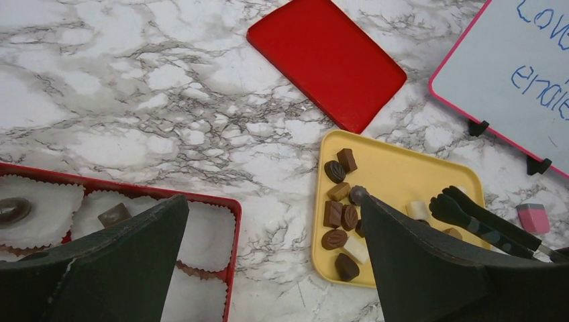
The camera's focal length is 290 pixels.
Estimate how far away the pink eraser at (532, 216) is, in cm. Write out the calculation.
True size: about 5.1 cm
Endpoints: (529, 203), (537, 233)
Apparent size = sqrt((537 - 529)^2 + (233 - 203)^2) = 31 px
Distance from the camera = focal length * true size / apparent size = 290 * 5.1 / 31 = 47.7 cm
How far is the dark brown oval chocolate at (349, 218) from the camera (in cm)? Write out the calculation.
True size: about 3.4 cm
Endpoints: (349, 204), (349, 230)
Apparent size = 230 - 204 = 26 px
Distance from the camera = focal length * true size / apparent size = 290 * 3.4 / 26 = 37.9 cm
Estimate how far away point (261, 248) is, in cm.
36.3
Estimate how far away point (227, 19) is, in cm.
47.2
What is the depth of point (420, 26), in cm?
63.7
